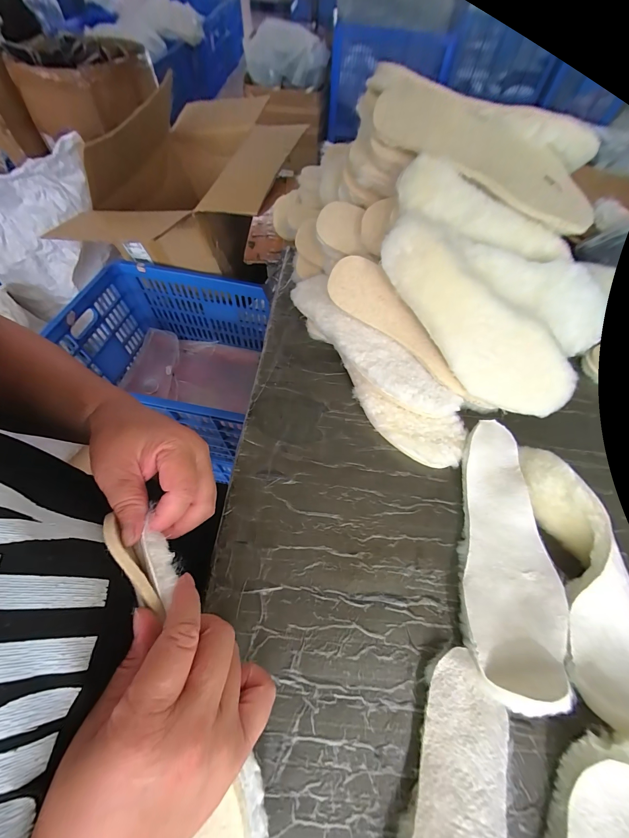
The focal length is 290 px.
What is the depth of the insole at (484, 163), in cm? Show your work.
Endpoints: (377, 95), (591, 208)
Actual size ≈ 27.1 cm
Size in the image = √((591 - 377)² + (208 - 95)²) = 242 px
Distance from the camera = focal length × actual size / size in the image = 290 × 27.1 / 242 = 32.5 cm
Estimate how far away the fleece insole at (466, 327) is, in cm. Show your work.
Endpoints: (400, 216), (549, 415)
Actual size ≈ 28.1 cm
Size in the image = √((549 - 400)² + (415 - 216)²) = 249 px
Distance from the camera = focal length × actual size / size in the image = 290 × 28.1 / 249 = 32.7 cm
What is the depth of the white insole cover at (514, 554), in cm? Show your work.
Endpoints: (505, 426), (518, 713)
Actual size ≈ 29.7 cm
Size in the image = √((518 - 505)² + (713 - 426)²) = 287 px
Distance from the camera = focal length × actual size / size in the image = 290 × 29.7 / 287 = 30.0 cm
